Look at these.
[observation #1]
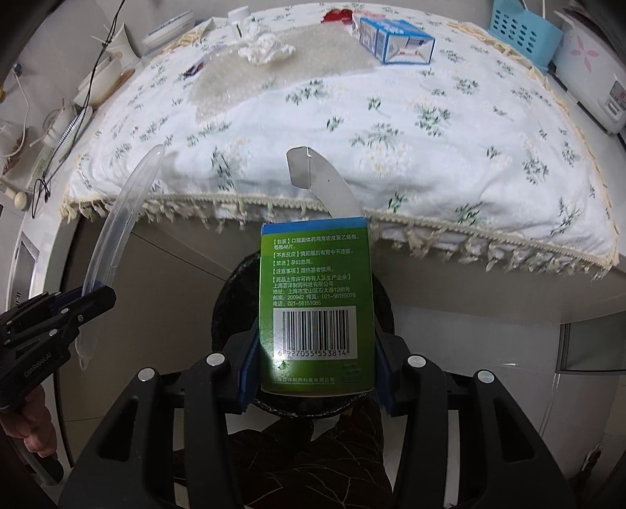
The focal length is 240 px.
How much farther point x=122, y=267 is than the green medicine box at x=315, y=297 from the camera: 310 millimeters.
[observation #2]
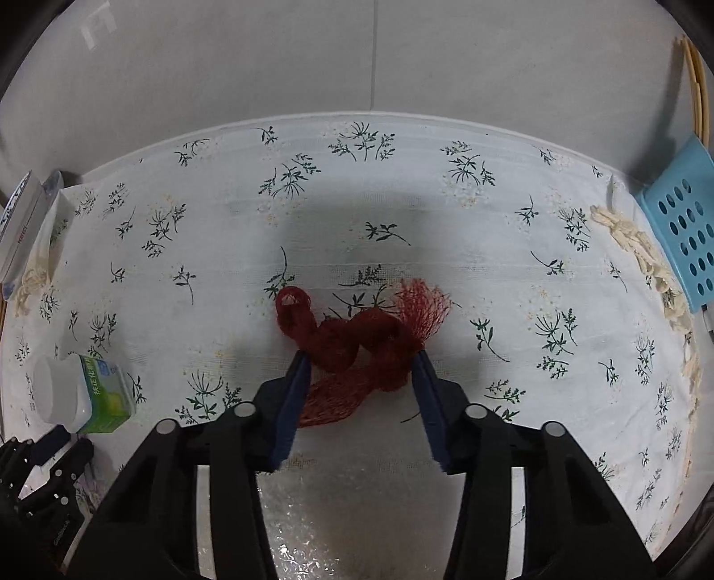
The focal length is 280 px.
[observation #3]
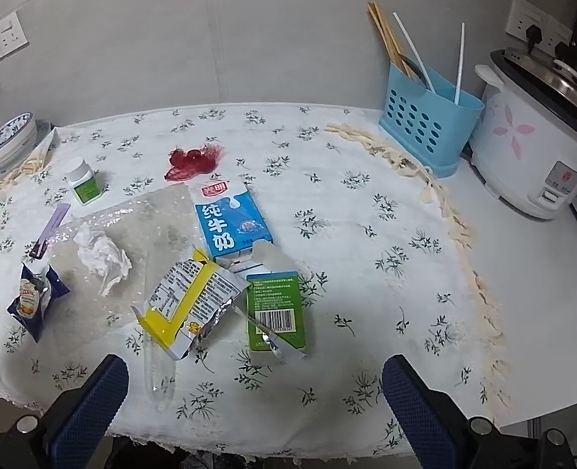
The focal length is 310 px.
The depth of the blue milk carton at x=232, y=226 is 325 millimeters.
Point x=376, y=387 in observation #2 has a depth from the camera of 118 millimeters.
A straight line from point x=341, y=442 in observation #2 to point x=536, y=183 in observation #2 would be 227 millimeters long.
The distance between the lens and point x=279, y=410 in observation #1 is 309 millimeters.
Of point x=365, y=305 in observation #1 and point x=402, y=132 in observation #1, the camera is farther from point x=402, y=132 in observation #1.
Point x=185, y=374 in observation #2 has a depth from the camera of 129 millimeters.
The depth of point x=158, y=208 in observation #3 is 379 millimeters.
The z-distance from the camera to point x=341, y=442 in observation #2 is 120 millimeters.
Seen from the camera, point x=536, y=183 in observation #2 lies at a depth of 177 millimeters.
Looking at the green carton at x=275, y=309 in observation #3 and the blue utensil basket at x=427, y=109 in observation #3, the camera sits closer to the green carton.
